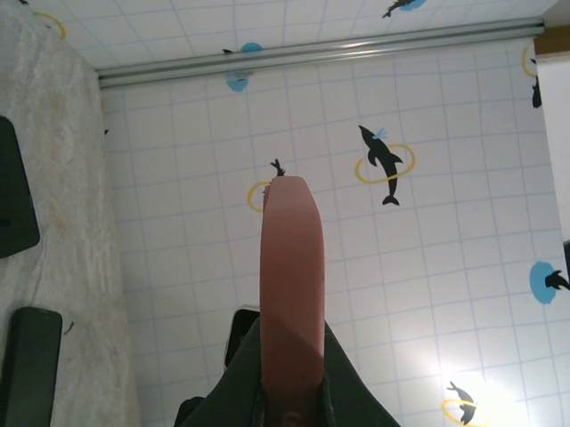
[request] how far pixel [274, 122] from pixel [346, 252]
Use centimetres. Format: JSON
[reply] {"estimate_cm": 31.9}
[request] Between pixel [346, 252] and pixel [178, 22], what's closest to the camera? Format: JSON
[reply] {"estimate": "pixel [178, 22]"}
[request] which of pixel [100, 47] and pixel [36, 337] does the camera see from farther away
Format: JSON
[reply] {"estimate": "pixel [100, 47]"}
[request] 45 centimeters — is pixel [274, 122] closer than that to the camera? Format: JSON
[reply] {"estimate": false}
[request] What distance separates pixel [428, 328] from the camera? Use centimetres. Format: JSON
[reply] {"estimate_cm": 75.4}
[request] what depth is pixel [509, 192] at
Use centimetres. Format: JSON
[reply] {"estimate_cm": 77.1}
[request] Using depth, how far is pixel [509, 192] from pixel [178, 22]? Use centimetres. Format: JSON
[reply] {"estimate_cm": 76.1}
